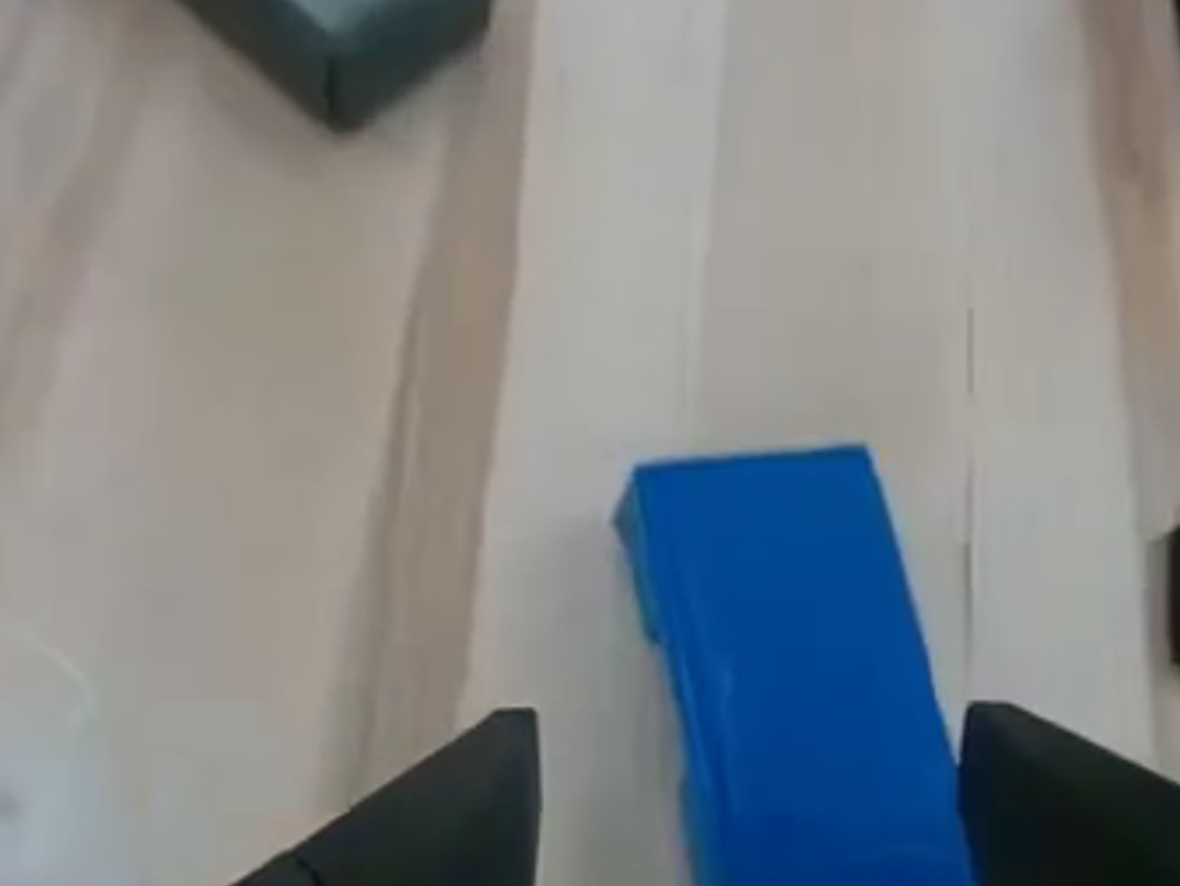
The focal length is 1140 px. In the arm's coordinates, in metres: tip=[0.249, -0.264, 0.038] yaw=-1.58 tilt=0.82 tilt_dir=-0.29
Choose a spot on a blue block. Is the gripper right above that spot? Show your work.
Blue block: pixel (796, 688)
Where the gripper would land: (620, 858)
Offset right in the picture ≈ 0.019 m
Offset up in the picture ≈ 0.020 m
Picture right, in the arm's axes = (cos(yaw), sin(yaw)) = (cos(-1.58), sin(-1.58)) = (-0.009, -1.000)
Picture up, in the arm's axes = (-sin(yaw), cos(yaw)) = (1.000, -0.009)
Move = offset right * picture right + offset up * picture up = 0.019 * (-0.009, -1.000) + 0.020 * (1.000, -0.009) = (0.020, -0.019) m
New position = tip + move = (0.249, -0.264) + (0.020, -0.019) = (0.269, -0.283) m
Length of the move = sqrt(0.020^2 + (-0.019)^2) = 0.028 m
Lined up (within 0.02 m)? 0.028 >= 0.02, so no
